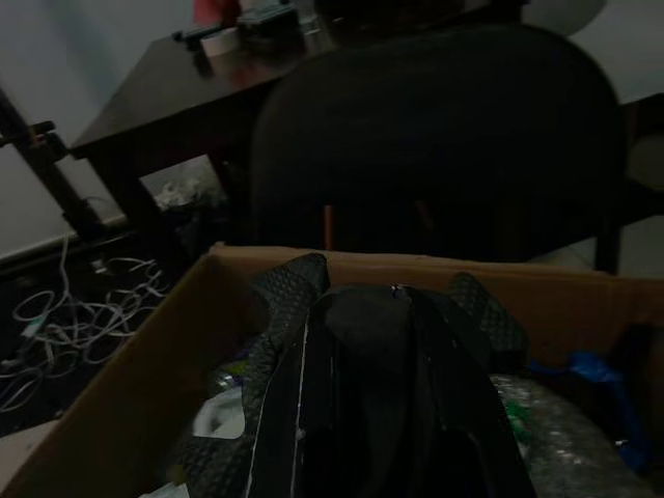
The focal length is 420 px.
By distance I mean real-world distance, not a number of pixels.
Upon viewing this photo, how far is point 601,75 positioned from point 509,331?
0.415m

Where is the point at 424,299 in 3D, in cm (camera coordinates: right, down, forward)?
(2.2, 1.1, 9.7)

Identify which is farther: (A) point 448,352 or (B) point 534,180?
(B) point 534,180

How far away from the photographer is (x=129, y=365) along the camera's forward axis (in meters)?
0.387

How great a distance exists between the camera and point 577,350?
14.12 inches

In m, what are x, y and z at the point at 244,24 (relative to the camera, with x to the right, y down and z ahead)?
(-0.175, -0.461, 0.861)

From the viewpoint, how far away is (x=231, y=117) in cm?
58.7

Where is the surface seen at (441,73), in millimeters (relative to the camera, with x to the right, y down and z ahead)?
(117, -185, 443)

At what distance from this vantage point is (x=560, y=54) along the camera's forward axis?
41.2 centimetres

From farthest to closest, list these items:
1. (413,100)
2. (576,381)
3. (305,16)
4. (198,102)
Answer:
(305,16) > (198,102) > (413,100) > (576,381)

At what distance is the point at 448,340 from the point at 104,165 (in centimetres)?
62.9

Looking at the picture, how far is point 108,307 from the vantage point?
4.706 feet

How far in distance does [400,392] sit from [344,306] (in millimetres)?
23

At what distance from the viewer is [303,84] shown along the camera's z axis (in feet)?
1.610

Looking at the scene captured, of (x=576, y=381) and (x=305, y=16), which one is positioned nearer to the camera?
(x=576, y=381)

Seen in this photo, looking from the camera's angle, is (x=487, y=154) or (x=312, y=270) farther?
(x=487, y=154)

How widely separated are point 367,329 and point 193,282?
1.307 ft

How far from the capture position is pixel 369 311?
0.301ft

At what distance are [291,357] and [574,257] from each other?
1.226m

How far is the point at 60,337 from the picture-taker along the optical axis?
1.383 m

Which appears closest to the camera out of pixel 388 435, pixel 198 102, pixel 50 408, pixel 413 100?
pixel 388 435

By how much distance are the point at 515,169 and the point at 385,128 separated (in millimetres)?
145

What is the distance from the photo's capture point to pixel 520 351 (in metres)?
0.111
